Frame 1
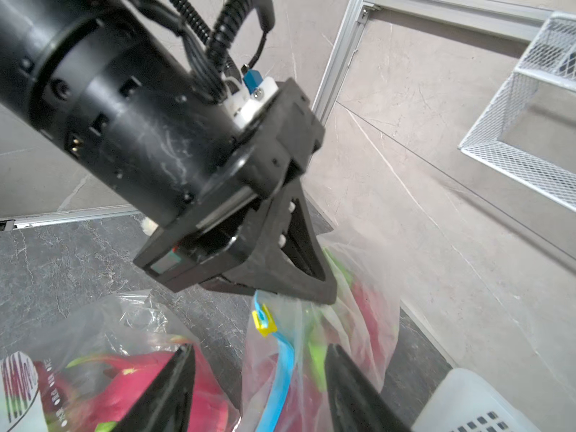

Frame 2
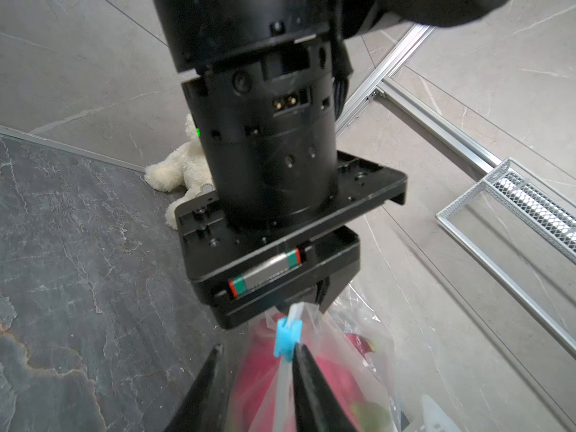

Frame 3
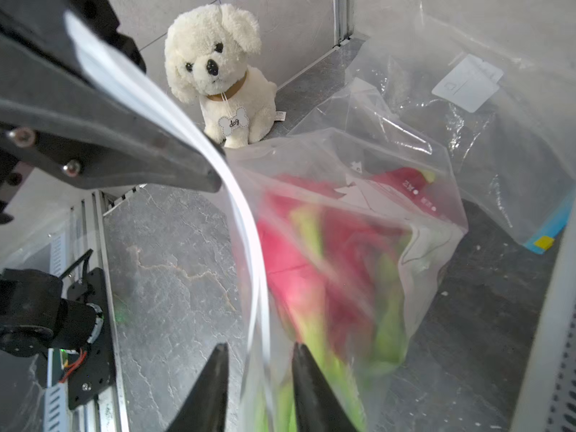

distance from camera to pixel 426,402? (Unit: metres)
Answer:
0.256
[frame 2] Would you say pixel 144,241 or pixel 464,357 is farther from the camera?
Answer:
pixel 464,357
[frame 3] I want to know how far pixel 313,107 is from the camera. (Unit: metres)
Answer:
0.497
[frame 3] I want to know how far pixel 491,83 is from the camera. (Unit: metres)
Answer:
0.313
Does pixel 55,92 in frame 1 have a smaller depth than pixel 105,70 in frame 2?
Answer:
Yes
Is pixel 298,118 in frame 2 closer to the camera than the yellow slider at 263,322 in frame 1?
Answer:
Yes
